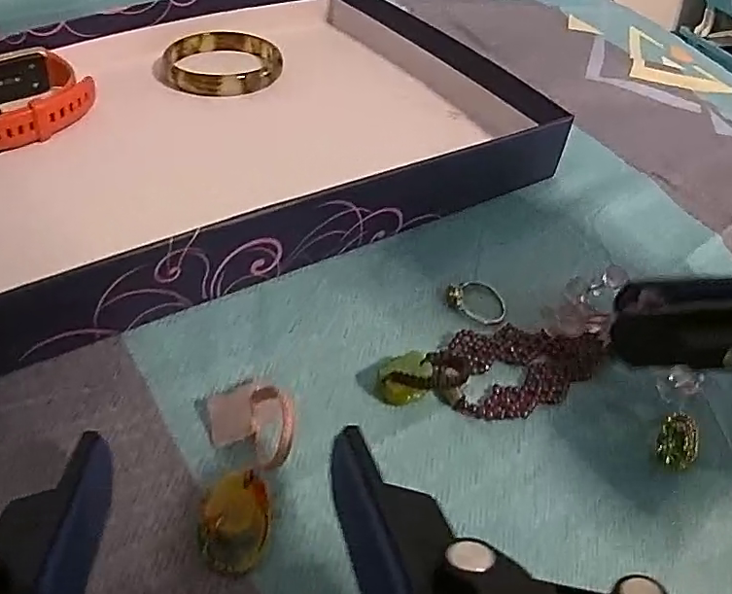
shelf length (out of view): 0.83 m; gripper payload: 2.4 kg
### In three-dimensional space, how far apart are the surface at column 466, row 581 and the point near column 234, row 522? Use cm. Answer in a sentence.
Taking depth into account, the surface at column 466, row 581 and the point near column 234, row 522 are 6.9 cm apart.

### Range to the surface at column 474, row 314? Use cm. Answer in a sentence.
The distance from the camera to the surface at column 474, row 314 is 19.6 cm.

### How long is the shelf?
0.83 m

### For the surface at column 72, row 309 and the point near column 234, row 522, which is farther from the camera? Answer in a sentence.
In terms of distance to the camera, between the surface at column 72, row 309 and the point near column 234, row 522 the larger belongs to the surface at column 72, row 309.

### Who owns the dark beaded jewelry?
Can't tell from the photo.

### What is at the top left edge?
A watch with an orange-red strap.

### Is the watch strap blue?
No, it's orange-red.

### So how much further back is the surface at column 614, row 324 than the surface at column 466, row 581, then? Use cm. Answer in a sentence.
The depth of the surface at column 614, row 324 minus the depth of the surface at column 466, row 581 comes out to 9.2 cm.

